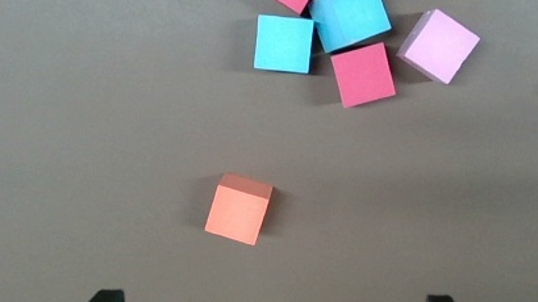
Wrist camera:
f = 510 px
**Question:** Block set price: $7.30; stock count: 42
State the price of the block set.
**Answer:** $7.30

**Question:** How wide should I open the fingers to get around the lone orange block at (238, 209)?
**Answer:** 0.063 meters

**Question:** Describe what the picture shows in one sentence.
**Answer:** Several colored blocks in blue, pink, purple and orange rest on a plain gray surface, with the orange one set apart from the rest.

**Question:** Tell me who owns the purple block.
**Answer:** I can't tell who owns it from the photo.

